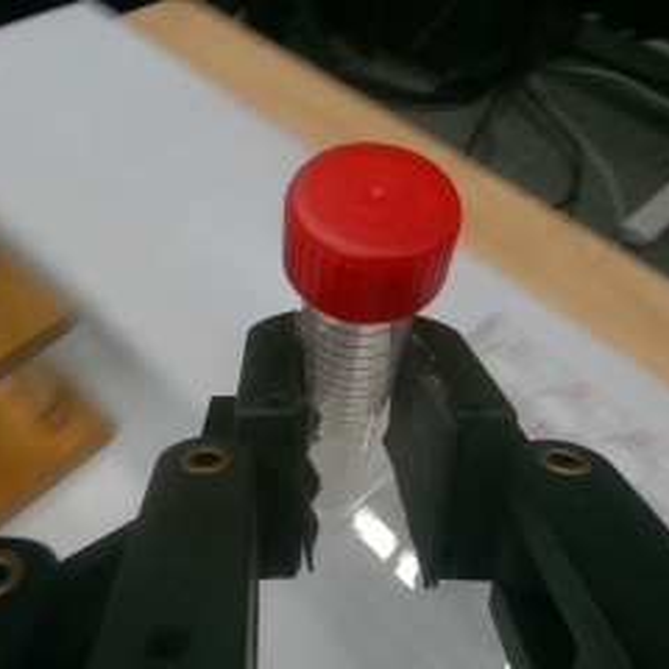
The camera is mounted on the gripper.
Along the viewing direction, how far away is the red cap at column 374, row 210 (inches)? 2.3 inches
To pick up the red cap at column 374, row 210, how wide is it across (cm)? 1.6 centimeters
